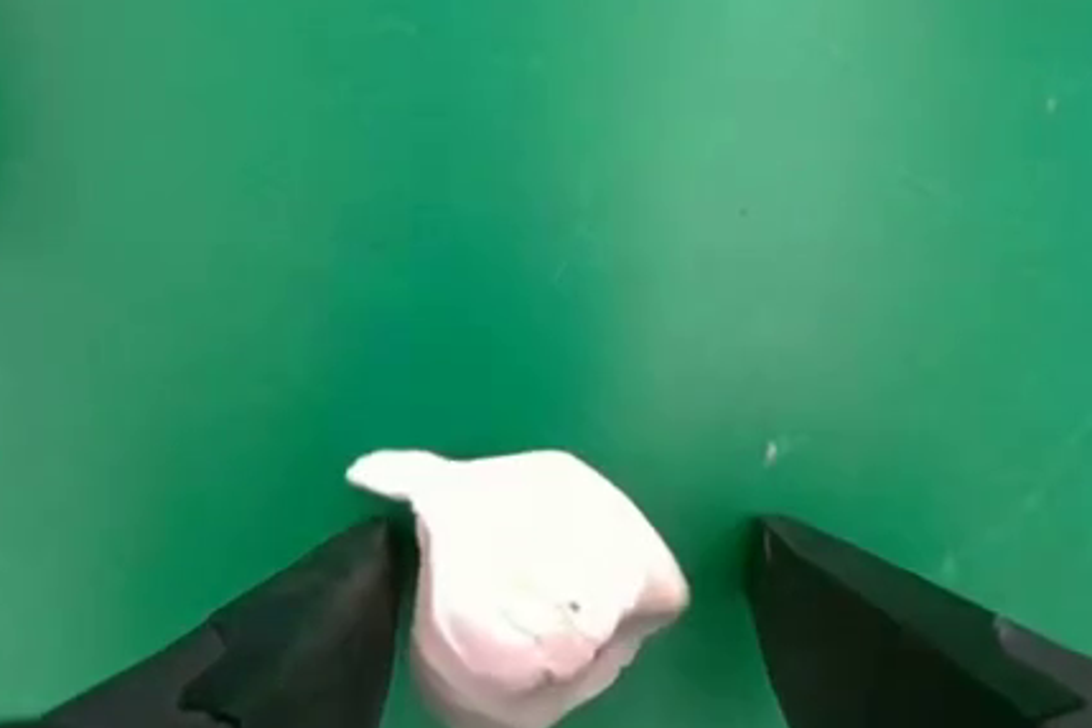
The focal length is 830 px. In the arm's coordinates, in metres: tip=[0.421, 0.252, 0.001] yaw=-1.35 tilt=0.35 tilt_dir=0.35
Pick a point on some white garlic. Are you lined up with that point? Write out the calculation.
White garlic: at (530, 589)
Going straight down, the gripper lands at: (569, 556)
Offset right in the image ≈ -0.005 m
Offset up in the image ≈ 0.000 m
Image right, in the arm's axes = (cos(yaw), sin(yaw)) = (cos(-1.35), sin(-1.35)) = (0.219, -0.976)
Image up, in the arm's axes = (-sin(yaw), cos(yaw)) = (0.976, 0.219)
Move = offset right · image right + offset up · image up = -0.005 · (0.219, -0.976) + 0.000 · (0.976, 0.219) = (-0.001, 0.005) m
Target = tip + move = (0.421, 0.252) + (-0.001, 0.005) = (0.420, 0.257) m
Distance to move = √((-0.001)² + 0.005²) = 0.005 m
Lined up (within 0.02 m)? 0.005 < 0.02, so yes
